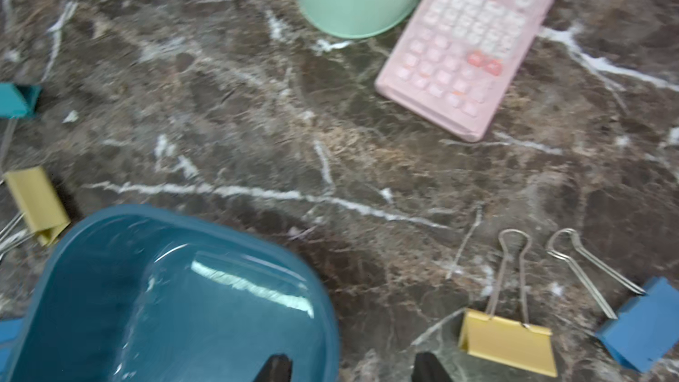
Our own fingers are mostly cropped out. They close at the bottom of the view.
the pink calculator @ <480, 31> in-plane end effector correction: 0.091 m right / 0.089 m up
depth of the pink calculator @ <480, 31>: 0.214 m
